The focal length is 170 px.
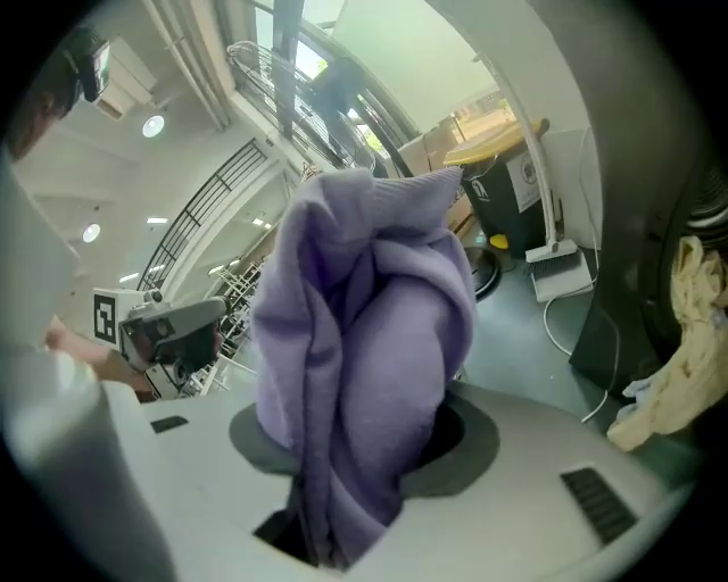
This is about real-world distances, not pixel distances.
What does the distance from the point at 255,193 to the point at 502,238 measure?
5.090m

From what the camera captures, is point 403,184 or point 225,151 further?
point 225,151

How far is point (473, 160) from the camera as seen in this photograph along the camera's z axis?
1.541ft

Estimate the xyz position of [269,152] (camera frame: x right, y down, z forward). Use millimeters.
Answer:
(-2401, -3453, 3443)

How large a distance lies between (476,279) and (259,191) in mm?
5160

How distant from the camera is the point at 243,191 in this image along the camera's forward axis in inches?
139.74

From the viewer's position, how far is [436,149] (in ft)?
2.643

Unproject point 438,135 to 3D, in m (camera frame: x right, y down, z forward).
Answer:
(0.463, -0.904, 0.779)

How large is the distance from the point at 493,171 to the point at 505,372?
0.712 m

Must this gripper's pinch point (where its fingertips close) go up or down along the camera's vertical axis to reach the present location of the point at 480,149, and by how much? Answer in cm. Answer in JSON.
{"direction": "up", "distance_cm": 52.8}

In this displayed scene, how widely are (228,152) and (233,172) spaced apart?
618 mm

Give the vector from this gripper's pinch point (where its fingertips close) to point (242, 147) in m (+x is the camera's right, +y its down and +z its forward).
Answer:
(-3.176, -3.775, 3.148)

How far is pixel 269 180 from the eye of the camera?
12.184 feet

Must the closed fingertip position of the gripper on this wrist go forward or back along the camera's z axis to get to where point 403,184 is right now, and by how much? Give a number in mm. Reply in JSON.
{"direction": "back", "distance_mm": 37}

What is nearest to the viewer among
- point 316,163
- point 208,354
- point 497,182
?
point 208,354

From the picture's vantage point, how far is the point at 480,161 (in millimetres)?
451

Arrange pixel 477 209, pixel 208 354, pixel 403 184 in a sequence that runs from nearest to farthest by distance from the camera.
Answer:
pixel 403 184, pixel 208 354, pixel 477 209

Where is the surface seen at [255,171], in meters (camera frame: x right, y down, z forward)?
(-2.727, -2.950, 3.480)

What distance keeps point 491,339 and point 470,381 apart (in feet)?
0.580

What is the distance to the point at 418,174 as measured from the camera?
948mm

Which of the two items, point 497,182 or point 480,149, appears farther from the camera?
point 497,182

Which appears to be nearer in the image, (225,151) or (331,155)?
(331,155)

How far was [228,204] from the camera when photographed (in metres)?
3.461

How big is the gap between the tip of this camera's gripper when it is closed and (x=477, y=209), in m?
0.992

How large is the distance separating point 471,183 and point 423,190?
84.4cm

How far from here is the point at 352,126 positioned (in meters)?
1.529

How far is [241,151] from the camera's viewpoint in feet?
10.796
